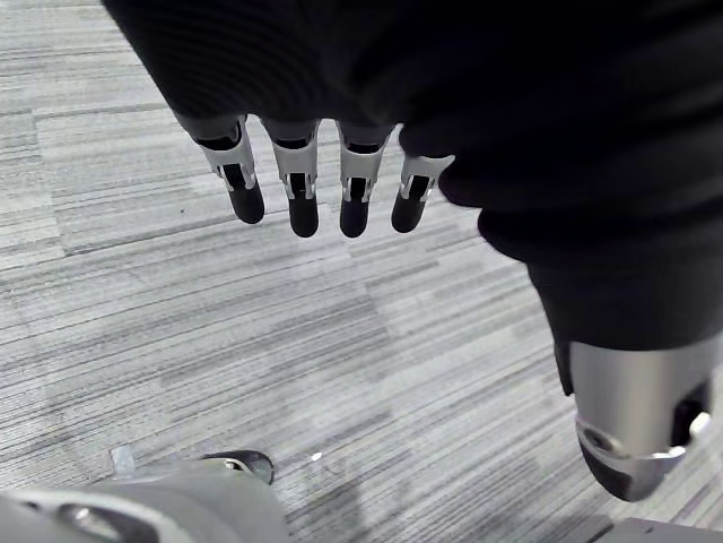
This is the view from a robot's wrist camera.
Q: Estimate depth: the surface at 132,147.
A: approximately 0.61 m
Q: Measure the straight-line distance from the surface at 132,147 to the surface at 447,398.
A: approximately 0.72 m
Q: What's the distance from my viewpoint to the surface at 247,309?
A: approximately 0.56 m
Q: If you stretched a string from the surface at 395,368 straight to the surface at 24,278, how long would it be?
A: approximately 0.58 m
